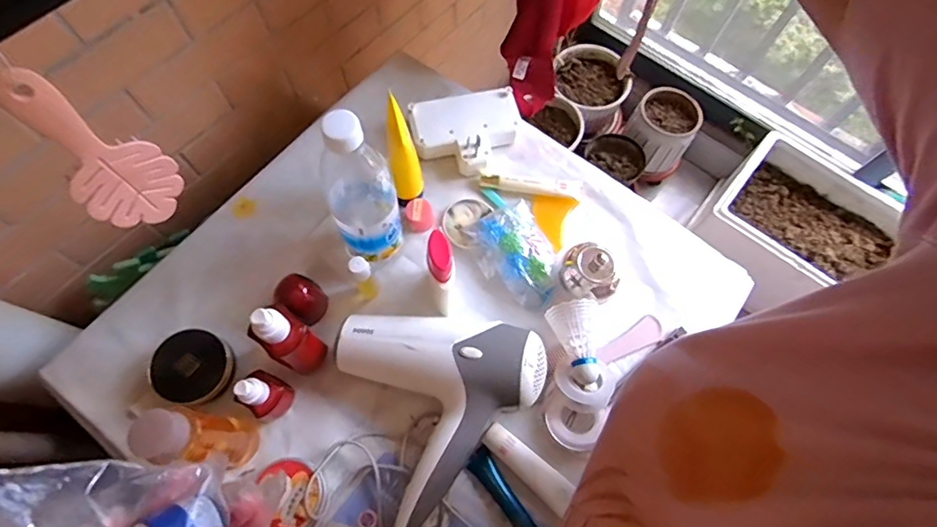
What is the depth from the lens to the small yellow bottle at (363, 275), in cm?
52.7
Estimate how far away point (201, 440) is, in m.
0.416
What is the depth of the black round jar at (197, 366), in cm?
51.5
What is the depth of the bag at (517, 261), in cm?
57.3
